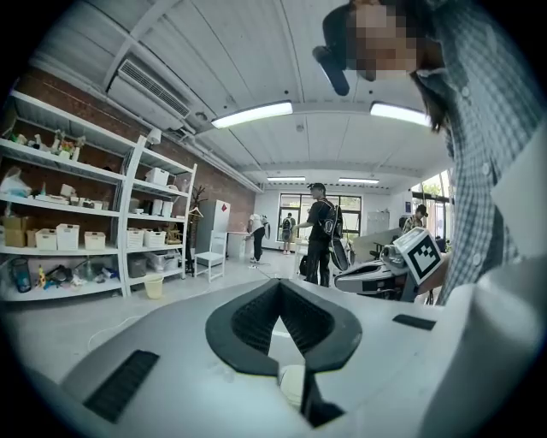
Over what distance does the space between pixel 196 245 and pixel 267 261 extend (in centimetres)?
198.6

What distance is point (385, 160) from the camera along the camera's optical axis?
2.404 meters

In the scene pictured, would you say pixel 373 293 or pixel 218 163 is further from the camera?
pixel 218 163

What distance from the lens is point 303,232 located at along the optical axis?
5245 mm

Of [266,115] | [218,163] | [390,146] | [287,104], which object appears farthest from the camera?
[218,163]

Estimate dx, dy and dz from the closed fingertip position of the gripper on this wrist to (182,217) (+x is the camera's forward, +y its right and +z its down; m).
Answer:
(1.693, -1.517, -0.050)

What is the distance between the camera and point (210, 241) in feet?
7.741

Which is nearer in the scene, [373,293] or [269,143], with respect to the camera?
[373,293]

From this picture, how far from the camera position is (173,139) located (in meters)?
1.836

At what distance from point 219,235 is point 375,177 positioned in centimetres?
477.0

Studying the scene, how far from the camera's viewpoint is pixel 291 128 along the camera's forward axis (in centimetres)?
214.4

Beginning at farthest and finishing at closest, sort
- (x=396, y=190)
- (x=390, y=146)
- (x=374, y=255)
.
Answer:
(x=396, y=190) → (x=374, y=255) → (x=390, y=146)

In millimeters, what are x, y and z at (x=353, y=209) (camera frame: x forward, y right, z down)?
(4781, 3084, -338)

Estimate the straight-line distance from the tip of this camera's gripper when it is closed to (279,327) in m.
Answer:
1.507

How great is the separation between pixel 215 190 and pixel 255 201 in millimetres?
2453

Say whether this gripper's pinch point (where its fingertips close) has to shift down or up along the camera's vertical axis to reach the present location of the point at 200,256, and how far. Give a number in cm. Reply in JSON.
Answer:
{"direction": "down", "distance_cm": 62.7}

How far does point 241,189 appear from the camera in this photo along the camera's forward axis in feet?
14.959

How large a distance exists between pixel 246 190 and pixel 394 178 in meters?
5.255

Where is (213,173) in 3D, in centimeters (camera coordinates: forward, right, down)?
(315.7, -170.1, -118.6)

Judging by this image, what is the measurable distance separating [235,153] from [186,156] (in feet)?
4.135

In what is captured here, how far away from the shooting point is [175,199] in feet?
6.643

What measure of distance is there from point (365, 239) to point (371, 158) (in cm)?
262.4

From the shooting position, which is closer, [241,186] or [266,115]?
[266,115]

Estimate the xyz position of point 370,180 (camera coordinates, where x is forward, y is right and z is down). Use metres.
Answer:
(3.073, 2.598, -1.018)

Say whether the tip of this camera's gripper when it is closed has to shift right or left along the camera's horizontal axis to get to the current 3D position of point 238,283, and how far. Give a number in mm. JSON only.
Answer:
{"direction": "left", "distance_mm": 684}

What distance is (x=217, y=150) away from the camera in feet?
9.960

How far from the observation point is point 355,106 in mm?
1294
